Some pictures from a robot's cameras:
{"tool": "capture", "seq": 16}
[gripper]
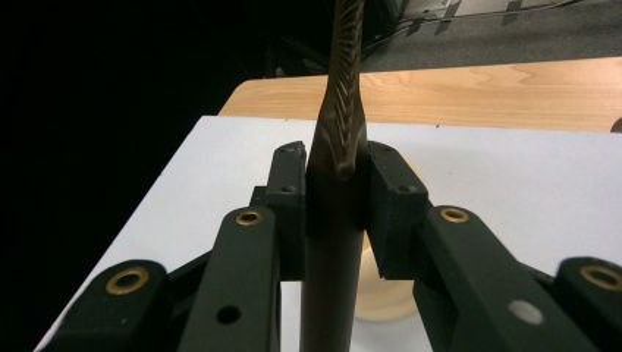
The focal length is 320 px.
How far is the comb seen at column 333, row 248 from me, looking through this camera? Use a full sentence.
The photo places the comb seen at column 333, row 248 at a depth of 4 inches.
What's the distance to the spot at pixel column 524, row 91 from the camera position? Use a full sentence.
The distance from the camera to the spot at pixel column 524, row 91 is 12 inches.
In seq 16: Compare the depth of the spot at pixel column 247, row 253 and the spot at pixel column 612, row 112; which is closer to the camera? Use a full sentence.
Checking the spot at pixel column 247, row 253 against the spot at pixel column 612, row 112, the one with less depth is the spot at pixel column 247, row 253.
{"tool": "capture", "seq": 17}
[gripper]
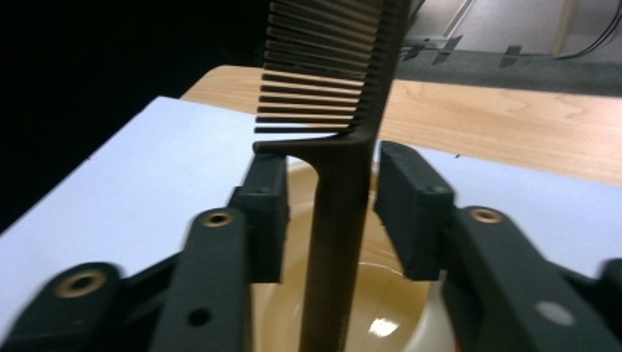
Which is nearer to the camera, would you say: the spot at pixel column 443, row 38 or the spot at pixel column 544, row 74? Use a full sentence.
Comparing the spot at pixel column 443, row 38 with the spot at pixel column 544, row 74, the nearer to the camera is the spot at pixel column 544, row 74.
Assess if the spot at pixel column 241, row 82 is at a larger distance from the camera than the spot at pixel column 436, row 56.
No.
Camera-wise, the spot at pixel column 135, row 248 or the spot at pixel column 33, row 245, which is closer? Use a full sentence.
Comparing the spot at pixel column 135, row 248 with the spot at pixel column 33, row 245, the nearer to the camera is the spot at pixel column 135, row 248.
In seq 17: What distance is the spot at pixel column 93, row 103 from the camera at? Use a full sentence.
The spot at pixel column 93, row 103 is at a depth of 31 inches.
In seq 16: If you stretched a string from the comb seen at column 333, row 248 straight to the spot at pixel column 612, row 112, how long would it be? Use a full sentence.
Taking depth into account, the comb seen at column 333, row 248 and the spot at pixel column 612, row 112 are 12 inches apart.
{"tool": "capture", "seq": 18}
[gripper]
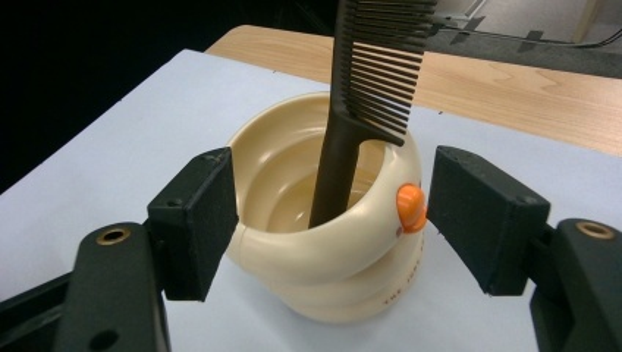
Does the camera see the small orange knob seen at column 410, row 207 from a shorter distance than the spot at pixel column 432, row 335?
Yes.
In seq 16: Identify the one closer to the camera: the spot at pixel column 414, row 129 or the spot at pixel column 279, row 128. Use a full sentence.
Depth-wise, of the spot at pixel column 414, row 129 and the spot at pixel column 279, row 128, the nearer is the spot at pixel column 414, row 129.
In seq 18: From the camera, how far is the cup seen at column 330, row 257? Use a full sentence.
The cup seen at column 330, row 257 has a depth from the camera of 5 inches.
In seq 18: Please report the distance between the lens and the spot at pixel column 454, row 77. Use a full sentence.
The spot at pixel column 454, row 77 lies at roughly 13 inches from the camera.
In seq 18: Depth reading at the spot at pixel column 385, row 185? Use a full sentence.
The spot at pixel column 385, row 185 is at a depth of 5 inches.
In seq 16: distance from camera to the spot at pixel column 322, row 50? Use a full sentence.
The distance between the lens and the spot at pixel column 322, row 50 is 57 inches.
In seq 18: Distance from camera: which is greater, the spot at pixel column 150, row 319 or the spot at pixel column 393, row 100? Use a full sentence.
Between the spot at pixel column 150, row 319 and the spot at pixel column 393, row 100, the one lying at greater depth is the spot at pixel column 393, row 100.
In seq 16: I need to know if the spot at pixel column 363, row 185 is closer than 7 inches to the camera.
Yes.
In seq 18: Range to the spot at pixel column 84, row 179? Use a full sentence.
The photo places the spot at pixel column 84, row 179 at a depth of 14 inches.
